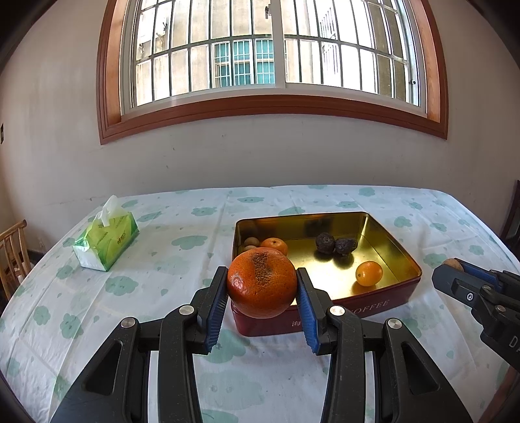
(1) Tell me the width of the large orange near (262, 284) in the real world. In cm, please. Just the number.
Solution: 3.8
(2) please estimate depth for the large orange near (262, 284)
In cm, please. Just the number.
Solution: 9.9
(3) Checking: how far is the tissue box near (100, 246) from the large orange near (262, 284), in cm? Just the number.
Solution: 33.4
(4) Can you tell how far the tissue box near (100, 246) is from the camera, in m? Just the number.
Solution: 0.269
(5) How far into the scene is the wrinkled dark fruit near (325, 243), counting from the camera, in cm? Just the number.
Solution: 31.1
